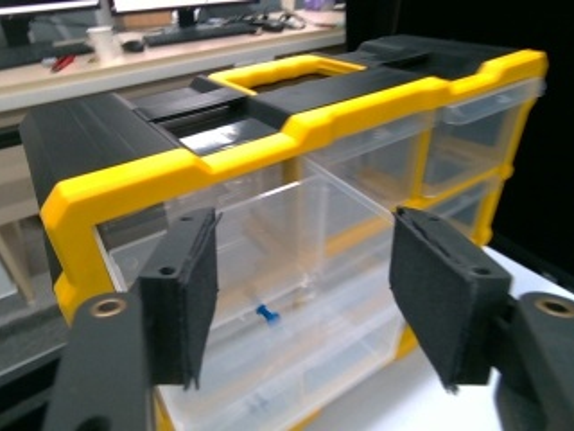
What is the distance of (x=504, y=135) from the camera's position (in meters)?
0.360

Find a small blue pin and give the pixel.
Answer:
(268, 313)

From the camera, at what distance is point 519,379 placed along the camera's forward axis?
67mm

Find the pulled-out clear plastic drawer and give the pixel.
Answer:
(287, 261)

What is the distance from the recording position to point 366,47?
0.388 metres

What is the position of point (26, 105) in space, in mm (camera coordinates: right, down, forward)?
(-739, -313, 1053)

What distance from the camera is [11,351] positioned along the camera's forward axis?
3.935 ft

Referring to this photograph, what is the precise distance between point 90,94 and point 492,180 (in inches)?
44.56

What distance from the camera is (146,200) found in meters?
0.174

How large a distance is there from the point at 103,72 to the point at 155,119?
43.35 inches

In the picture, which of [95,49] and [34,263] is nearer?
[95,49]

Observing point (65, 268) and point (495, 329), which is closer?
point (495, 329)

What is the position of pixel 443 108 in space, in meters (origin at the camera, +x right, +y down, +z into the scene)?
(0.110, -0.075, 0.281)

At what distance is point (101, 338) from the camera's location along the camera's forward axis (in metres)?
0.058

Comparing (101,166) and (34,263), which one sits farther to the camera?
(34,263)

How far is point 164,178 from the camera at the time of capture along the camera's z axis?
6.93 inches

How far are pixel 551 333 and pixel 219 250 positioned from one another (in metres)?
0.147

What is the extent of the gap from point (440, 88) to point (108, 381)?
27.6cm

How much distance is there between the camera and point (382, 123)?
252 millimetres
